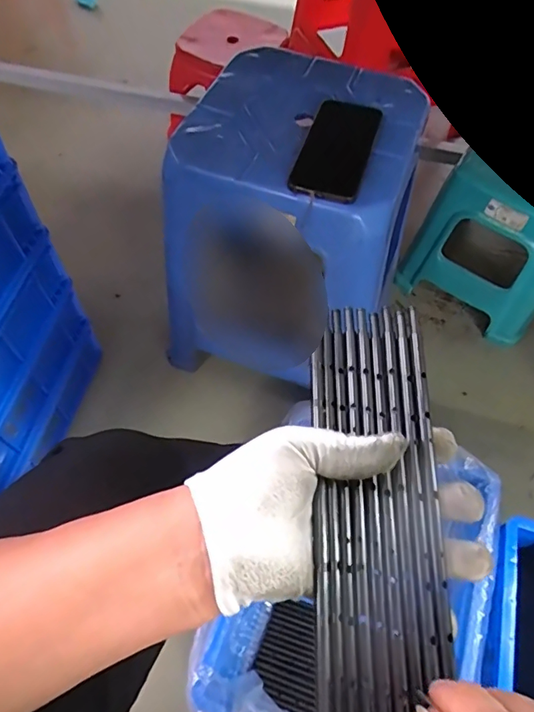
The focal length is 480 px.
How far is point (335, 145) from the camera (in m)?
0.52
